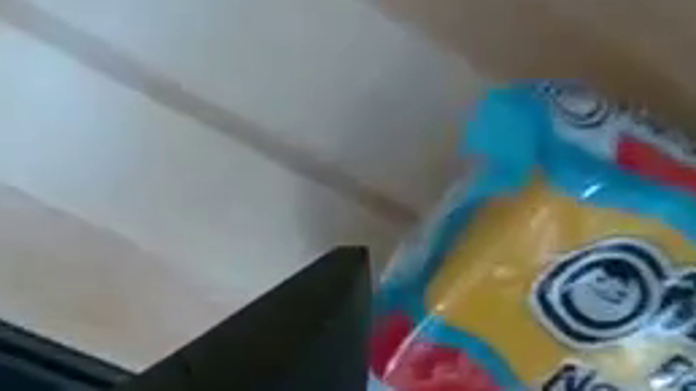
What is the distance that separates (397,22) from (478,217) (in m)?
0.037

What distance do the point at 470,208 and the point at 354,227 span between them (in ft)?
0.185

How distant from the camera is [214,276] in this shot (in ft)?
0.650

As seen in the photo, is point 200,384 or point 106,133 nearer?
point 200,384

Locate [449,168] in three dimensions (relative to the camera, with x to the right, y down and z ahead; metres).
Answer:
(0.019, -0.005, 0.161)

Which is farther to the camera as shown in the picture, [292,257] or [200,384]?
[292,257]

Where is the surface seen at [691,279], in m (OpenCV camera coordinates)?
(0.049, 0.012, 0.120)

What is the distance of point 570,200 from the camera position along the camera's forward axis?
0.374ft

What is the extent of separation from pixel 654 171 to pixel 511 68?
0.118 feet

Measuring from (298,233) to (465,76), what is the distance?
5.5 cm

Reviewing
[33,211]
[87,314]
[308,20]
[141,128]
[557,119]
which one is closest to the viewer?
[557,119]

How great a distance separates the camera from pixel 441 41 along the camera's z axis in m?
0.141

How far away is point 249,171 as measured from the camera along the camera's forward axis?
0.172 metres

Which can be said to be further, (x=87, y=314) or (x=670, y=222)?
(x=87, y=314)

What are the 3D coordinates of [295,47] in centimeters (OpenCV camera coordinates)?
(-0.8, -2.5, 14.7)

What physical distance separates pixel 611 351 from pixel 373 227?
61 mm

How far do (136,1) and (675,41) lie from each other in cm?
8.8

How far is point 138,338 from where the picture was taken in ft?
0.727

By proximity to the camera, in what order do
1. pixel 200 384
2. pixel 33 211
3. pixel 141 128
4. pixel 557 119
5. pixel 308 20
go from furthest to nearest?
pixel 33 211, pixel 141 128, pixel 308 20, pixel 557 119, pixel 200 384

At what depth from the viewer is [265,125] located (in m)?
0.162

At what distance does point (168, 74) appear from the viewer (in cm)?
15.8

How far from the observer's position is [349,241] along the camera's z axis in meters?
0.182

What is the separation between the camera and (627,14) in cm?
13.0
